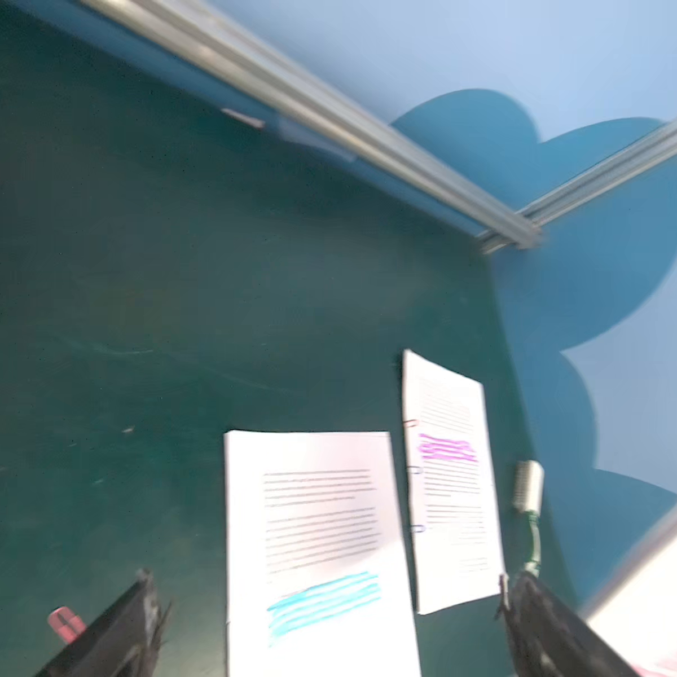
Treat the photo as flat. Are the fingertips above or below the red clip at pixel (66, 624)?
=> above
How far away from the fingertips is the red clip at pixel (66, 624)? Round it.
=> approximately 0.23 metres
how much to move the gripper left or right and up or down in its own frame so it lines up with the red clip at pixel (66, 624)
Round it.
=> 0.16 metres to the left; 0.14 metres down
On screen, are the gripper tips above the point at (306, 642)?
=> yes
